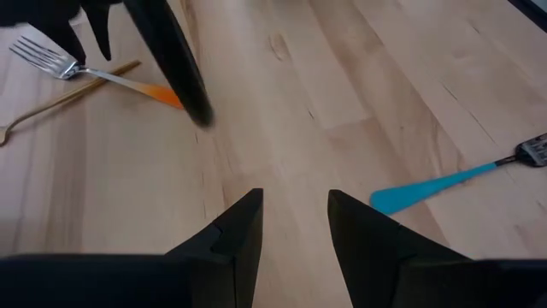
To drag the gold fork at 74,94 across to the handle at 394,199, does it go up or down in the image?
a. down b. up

a

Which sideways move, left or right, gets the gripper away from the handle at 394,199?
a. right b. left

b

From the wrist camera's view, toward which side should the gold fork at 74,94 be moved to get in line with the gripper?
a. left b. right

b

